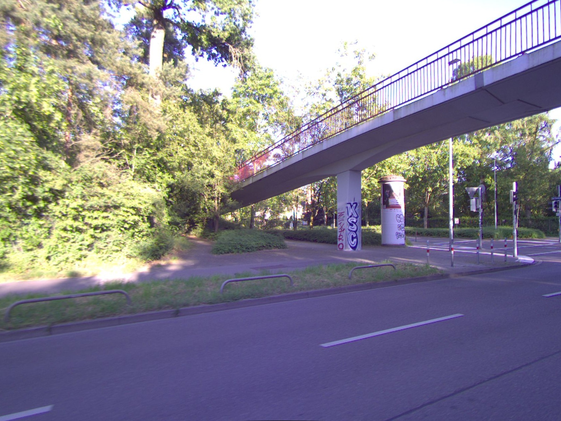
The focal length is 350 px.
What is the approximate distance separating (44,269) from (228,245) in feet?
24.0

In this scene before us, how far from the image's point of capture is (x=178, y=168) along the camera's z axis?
67.2 feet

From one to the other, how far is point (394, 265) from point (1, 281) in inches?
430

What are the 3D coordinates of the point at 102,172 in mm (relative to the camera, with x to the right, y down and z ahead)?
(-5768, -1168, 11287)

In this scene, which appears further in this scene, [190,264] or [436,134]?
[436,134]

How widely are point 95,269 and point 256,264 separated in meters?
4.92

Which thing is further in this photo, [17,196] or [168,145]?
[168,145]

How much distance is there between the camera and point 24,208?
1039cm

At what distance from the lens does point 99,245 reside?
36.8 feet

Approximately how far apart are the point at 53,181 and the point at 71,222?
1.20 m

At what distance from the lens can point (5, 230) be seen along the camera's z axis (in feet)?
32.6

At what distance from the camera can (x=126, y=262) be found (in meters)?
11.2

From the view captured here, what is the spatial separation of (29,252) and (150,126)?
6.01 metres

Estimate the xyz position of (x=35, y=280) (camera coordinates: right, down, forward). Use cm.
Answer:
(-624, 173, 889)

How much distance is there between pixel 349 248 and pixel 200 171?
9.16m

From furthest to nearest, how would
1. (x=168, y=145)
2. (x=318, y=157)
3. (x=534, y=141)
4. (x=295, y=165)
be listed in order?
(x=534, y=141)
(x=295, y=165)
(x=318, y=157)
(x=168, y=145)

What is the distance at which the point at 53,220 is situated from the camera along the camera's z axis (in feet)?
35.3

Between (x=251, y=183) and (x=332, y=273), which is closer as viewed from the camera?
(x=332, y=273)

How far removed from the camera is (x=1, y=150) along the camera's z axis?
8.57 meters

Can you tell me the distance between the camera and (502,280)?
30.6 ft

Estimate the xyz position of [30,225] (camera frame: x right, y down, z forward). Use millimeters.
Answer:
(-7489, 428, 10457)

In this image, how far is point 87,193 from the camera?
1115 centimetres

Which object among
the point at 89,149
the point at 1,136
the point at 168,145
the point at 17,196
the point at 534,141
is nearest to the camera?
the point at 1,136
